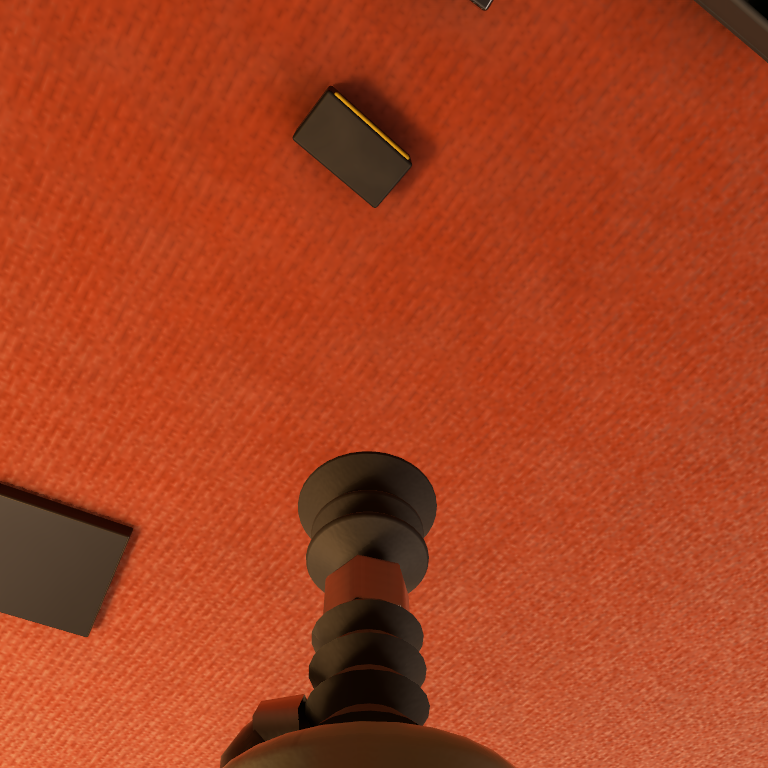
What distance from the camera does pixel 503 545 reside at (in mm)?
569

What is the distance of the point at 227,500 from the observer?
0.54 m

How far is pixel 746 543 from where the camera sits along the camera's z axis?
1.880 ft

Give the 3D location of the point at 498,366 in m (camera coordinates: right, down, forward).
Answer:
(0.081, -0.012, 0.484)

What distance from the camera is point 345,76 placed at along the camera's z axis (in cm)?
38.9

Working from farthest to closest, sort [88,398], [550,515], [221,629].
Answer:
[221,629] > [550,515] > [88,398]

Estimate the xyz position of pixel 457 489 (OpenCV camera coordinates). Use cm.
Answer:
(5.8, 8.3, 53.8)

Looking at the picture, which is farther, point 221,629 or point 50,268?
point 221,629

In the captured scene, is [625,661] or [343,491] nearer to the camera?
[343,491]

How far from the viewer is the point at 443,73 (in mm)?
389

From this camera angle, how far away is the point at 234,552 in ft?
1.86

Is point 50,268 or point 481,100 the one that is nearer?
point 481,100

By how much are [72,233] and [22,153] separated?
0.171 ft

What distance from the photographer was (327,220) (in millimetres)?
430

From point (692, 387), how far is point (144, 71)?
1.367 ft

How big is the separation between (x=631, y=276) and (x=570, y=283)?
40 millimetres

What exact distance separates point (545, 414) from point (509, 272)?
0.12 m

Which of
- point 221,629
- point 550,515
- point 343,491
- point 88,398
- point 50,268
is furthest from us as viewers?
point 221,629

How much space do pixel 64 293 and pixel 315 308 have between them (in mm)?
165

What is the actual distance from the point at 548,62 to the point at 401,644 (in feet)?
1.24

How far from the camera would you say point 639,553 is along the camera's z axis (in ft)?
1.89

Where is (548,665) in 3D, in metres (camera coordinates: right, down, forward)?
(0.156, 0.266, 0.645)

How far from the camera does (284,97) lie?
1.291ft
